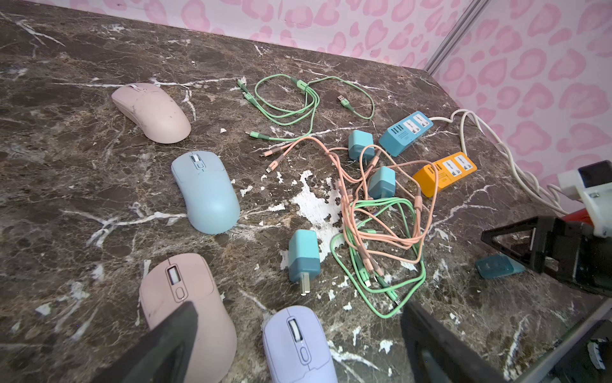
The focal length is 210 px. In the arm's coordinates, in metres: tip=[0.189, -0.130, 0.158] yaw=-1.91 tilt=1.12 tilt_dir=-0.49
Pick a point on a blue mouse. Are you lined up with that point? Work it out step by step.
Blue mouse: pixel (198, 169)
Spot straight below the gripper: (252, 337)
Offset right in the image ≈ -0.087 m
Offset up in the image ≈ 0.152 m
Image right, in the arm's axes = (cos(yaw), sin(yaw)) = (cos(-1.91), sin(-1.91)) = (-0.333, -0.943)
Image up, in the arm's axes = (-sin(yaw), cos(yaw)) = (0.943, -0.333)
Move = offset right · image right + offset up · image up = -0.087 · (-0.333, -0.943) + 0.152 · (0.943, -0.333) = (0.172, 0.031) m
Goal = tip + move = (0.189, -0.130) + (0.172, 0.031) = (0.361, -0.099) m
Length of the move = √(0.172² + 0.031²) = 0.175 m
Lined up (within 0.02 m)? 0.175 ≥ 0.02, so no
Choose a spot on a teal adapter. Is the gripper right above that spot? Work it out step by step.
Teal adapter: pixel (304, 264)
Spot straight below the gripper: (252, 337)
Offset right in the image ≈ 0.041 m
Offset up in the image ≈ 0.058 m
Image right, in the arm's axes = (cos(yaw), sin(yaw)) = (cos(-1.91), sin(-1.91)) = (-0.333, -0.943)
Image up, in the arm's axes = (-sin(yaw), cos(yaw)) = (0.943, -0.333)
Move = offset right · image right + offset up · image up = 0.041 · (-0.333, -0.943) + 0.058 · (0.943, -0.333) = (0.041, -0.058) m
Goal = tip + move = (0.189, -0.130) + (0.041, -0.058) = (0.230, -0.188) m
Length of the move = √(0.041² + (-0.058)²) = 0.071 m
Lined up (within 0.02 m)? 0.071 ≥ 0.02, so no
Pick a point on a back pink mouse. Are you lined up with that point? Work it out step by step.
Back pink mouse: pixel (147, 105)
Spot straight below the gripper: (252, 337)
Offset right in the image ≈ -0.170 m
Offset up in the image ≈ 0.232 m
Image right, in the arm's axes = (cos(yaw), sin(yaw)) = (cos(-1.91), sin(-1.91)) = (-0.333, -0.943)
Image up, in the arm's axes = (-sin(yaw), cos(yaw)) = (0.943, -0.333)
Move = offset right · image right + offset up · image up = -0.170 · (-0.333, -0.943) + 0.232 · (0.943, -0.333) = (0.275, 0.083) m
Goal = tip + move = (0.189, -0.130) + (0.275, 0.083) = (0.464, -0.047) m
Length of the move = √(0.275² + 0.083²) = 0.287 m
Lined up (within 0.02 m)? 0.287 ≥ 0.02, so no
